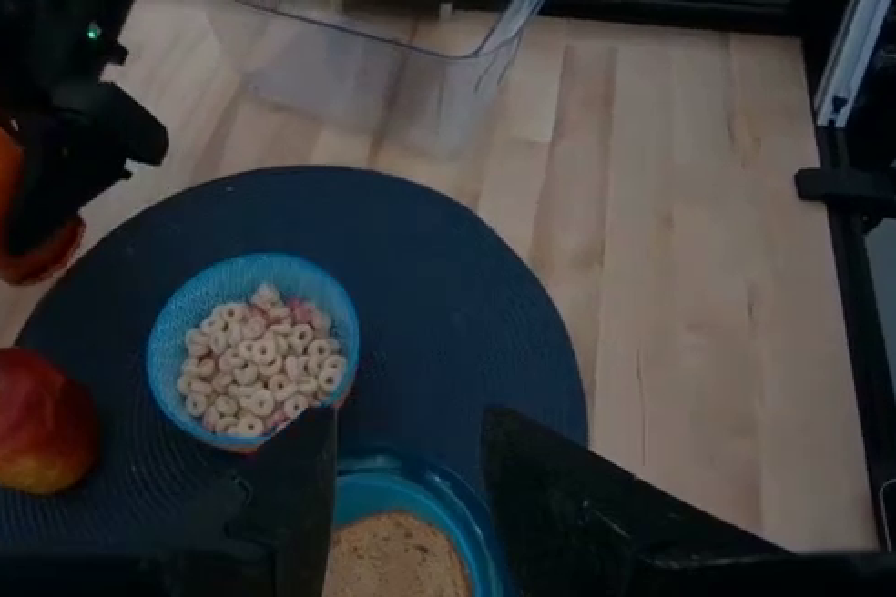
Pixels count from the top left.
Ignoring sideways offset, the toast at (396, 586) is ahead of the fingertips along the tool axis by 0.15m.
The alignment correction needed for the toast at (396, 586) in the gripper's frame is 0.01m to the right and 0.17m down.
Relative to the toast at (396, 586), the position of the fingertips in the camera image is higher.
